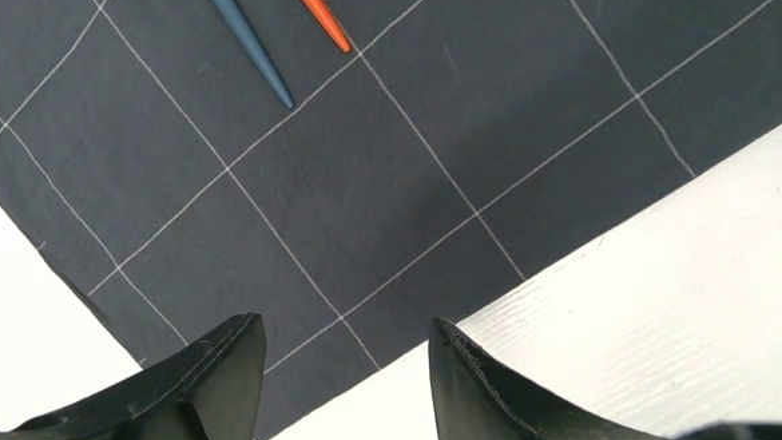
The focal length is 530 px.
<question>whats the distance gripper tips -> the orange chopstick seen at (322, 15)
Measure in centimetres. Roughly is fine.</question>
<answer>16</answer>
